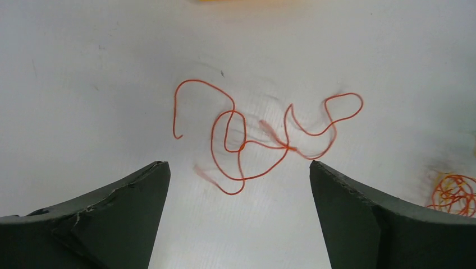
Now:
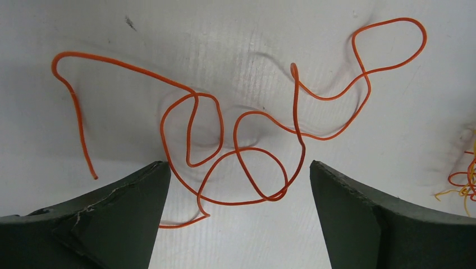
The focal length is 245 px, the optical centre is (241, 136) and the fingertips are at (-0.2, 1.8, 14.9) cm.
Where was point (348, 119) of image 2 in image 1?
[323, 151]
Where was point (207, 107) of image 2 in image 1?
[238, 119]
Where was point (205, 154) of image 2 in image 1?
[235, 146]
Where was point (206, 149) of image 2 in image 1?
[236, 143]
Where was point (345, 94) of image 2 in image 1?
[321, 135]
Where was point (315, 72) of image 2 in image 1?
[304, 115]
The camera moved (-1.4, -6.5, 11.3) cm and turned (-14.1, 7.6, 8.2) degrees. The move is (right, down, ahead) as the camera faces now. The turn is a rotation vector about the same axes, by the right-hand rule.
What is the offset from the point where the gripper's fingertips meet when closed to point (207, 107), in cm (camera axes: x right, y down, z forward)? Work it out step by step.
Match in image 1: (238, 119)
Lens distortion: small
Without the rotation = (238, 119) rotated by (14.1, -7.6, -8.2) degrees = (197, 59)
Shift in y = 59 - 107 = -48 px
Pixels from centre = 59 - 136 = -77 px
Depth = (focal length * move down - pixels from centre * move ahead) / shift = (245 * (-6.5) - (-77) * 11.3) / (-48) = (-1592.5 - (-870.1)) / (-48) = -722.4 / (-48) = 15.0 cm
Right of the camera = (x - centre x) * depth / focal length = (207 - 241) * 15.0 / 245 = -2.1 cm
Down from the camera = (y - centre y) * depth / focal length = (107 - 136) * 15.0 / 245 = -1.8 cm
Offset = (right, down, depth) - fingertips = (-2.1, -1.8, 15.0) - (-0.2, 1.8, 14.9) = (-1.9, -3.6, 0.1) cm
Between the fingers? no
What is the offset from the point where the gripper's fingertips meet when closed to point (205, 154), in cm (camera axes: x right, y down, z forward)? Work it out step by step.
Match in image 1: (235, 146)
Lens distortion: small
Without the rotation = (235, 146) rotated by (14.1, -7.6, -8.2) degrees = (199, 88)
Shift in y = 88 - 154 = -66 px
Pixels from centre = 88 - 136 = -48 px
Depth = (focal length * move down - pixels from centre * move ahead) / shift = (245 * (-6.5) - (-48) * 11.3) / (-66) = (-1592.5 - (-542.4)) / (-66) = -1050.1 / (-66) = 15.9 cm
Right of the camera = (x - centre x) * depth / focal length = (205 - 241) * 15.9 / 245 = -2.3 cm
Down from the camera = (y - centre y) * depth / focal length = (154 - 136) * 15.9 / 245 = 1.2 cm
Offset = (right, down, depth) - fingertips = (-2.3, 1.2, 15.9) - (-0.2, 1.8, 14.9) = (-2.1, -0.6, 1.0) cm
Between the fingers? maybe
